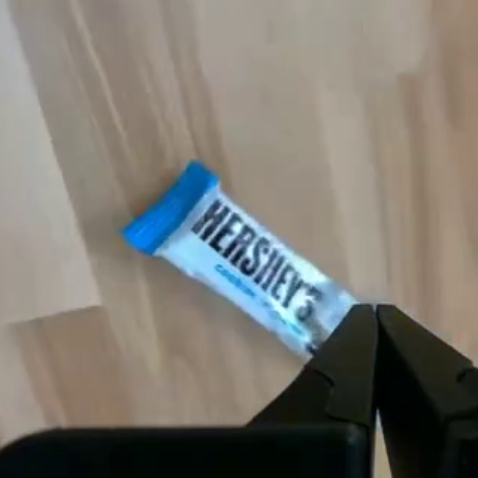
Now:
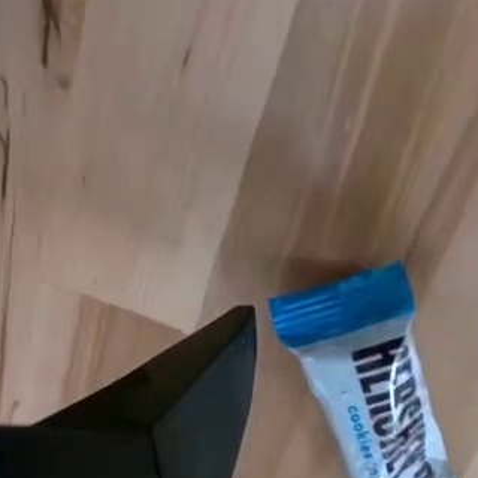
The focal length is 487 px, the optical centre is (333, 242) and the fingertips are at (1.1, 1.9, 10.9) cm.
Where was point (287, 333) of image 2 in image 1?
[145, 246]
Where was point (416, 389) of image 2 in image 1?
[255, 232]
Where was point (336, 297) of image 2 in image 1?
[163, 204]
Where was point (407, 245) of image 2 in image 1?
[191, 146]
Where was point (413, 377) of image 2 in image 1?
[247, 224]
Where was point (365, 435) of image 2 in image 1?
[240, 281]
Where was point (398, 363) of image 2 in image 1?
[227, 218]
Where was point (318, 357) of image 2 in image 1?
[172, 246]
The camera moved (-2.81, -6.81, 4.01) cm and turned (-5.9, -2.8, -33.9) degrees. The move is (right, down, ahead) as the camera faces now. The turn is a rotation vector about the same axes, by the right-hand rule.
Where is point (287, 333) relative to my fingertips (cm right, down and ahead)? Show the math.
Same point in image 1: (145, 246)
Lens distortion: small
With the camera's turn undone = (145, 246) rotated by (5.9, 2.8, 33.9) degrees = (212, 100)
Disparity in y = 100 − 333 = -233 px
Pixels from centre = 100 − 242 = -142 px
Depth = (focal length × move down − pixels from centre × move ahead) / disparity = (487 × (-6.81) − (-142) × 4.01) / (-233) = (-3316.47 − (-569.42)) / (-233) = -2747.05 / (-233) = 11.8 cm
Right of the camera = (x − centre x) × depth / focal length = (287 − 333) × 11.8 / 487 = -1.1 cm
Down from the camera = (y − centre y) × depth / focal length = (333 − 242) × 11.8 / 487 = 2.2 cm
Offset = (right, down, depth) − fingertips = (-1.1, 2.2, 11.8) − (1.1, 1.9, 10.9) = (-2.2, 0.3, 0.9) cm
Between the fingers? maybe
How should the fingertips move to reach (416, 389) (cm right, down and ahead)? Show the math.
Same point in image 1: (255, 232)
Lens distortion: small
With the camera's turn undone = (255, 232) rotated by (5.9, 2.8, 33.9) degrees = (311, 149)
Disparity in y = 149 − 389 = -240 px
Pixels from centre = 149 − 242 = -93 px
Depth = (focal length × move down − pixels from centre × move ahead) / disparity = (487 × (-6.81) − (-93) × 4.01) / (-240) = (-3316.47 − (-372.93)) / (-240) = -2943.54 / (-240) = 12.3 cm
Right of the camera = (x − centre x) × depth / focal length = (416 − 333) × 12.3 / 487 = 2.1 cm
Down from the camera = (y − centre y) × depth / focal length = (389 − 242) × 12.3 / 487 = 3.7 cm
Offset = (right, down, depth) − fingertips = (2.1, 3.7, 12.3) − (1.1, 1.9, 10.9) = (1.0, 1.8, 1.4) cm
Between the fingers? no
